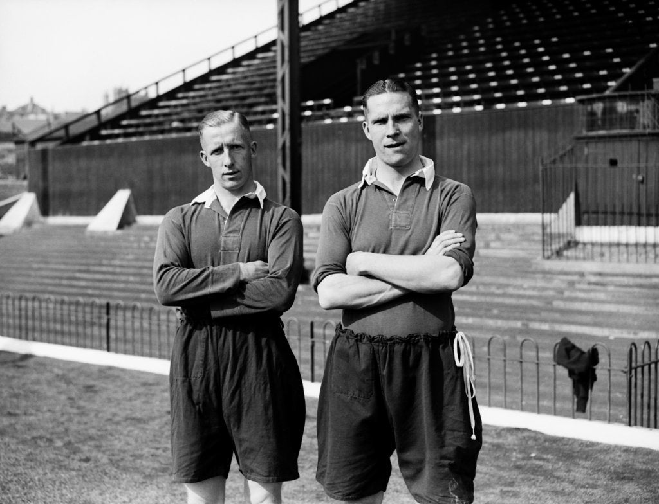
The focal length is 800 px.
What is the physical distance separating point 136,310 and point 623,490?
11074 mm

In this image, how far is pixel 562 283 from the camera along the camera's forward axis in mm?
11656

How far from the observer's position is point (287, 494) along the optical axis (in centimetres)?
487

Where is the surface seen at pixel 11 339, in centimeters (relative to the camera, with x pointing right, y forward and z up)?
(-428, 1075, -118)

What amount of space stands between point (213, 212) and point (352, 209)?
65cm

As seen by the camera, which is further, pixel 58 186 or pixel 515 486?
pixel 58 186

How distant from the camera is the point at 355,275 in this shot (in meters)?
3.03

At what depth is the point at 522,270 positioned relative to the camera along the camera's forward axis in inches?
497

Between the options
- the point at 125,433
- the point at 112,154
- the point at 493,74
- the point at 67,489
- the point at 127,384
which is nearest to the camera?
the point at 67,489

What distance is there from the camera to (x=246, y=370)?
3.25 metres

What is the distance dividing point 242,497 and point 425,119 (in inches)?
569

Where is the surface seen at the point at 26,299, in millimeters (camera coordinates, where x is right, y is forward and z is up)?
(-4402, 11602, -688)

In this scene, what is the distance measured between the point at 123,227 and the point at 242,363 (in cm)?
2131

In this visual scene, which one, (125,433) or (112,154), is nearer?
(125,433)

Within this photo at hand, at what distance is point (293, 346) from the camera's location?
10.4m

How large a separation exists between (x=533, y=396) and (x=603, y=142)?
8.24 meters

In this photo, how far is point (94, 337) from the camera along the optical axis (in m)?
12.2

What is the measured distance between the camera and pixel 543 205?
13453 mm

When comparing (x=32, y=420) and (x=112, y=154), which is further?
(x=112, y=154)

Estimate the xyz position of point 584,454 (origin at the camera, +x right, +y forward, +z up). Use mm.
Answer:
(1805, 5645, -1432)

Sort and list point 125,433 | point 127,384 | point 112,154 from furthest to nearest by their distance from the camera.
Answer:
1. point 112,154
2. point 127,384
3. point 125,433

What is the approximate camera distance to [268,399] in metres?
3.24

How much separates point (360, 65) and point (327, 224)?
21134 mm
